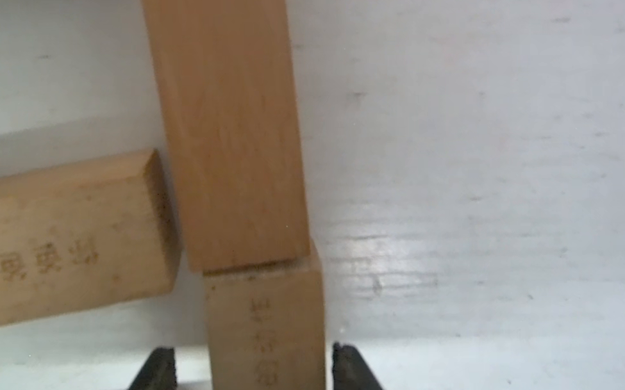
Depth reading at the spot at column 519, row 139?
9.9 cm, roughly.
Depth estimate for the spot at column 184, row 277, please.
Maybe 10.0 cm.
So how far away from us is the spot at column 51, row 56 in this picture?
7.7 cm, roughly.
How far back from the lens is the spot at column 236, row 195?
8.1 cm from the camera.
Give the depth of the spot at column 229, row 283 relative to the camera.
Close to 8.6 cm.
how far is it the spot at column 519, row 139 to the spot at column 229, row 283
I get 6.8 cm.
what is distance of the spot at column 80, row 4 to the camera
7.5 cm from the camera.
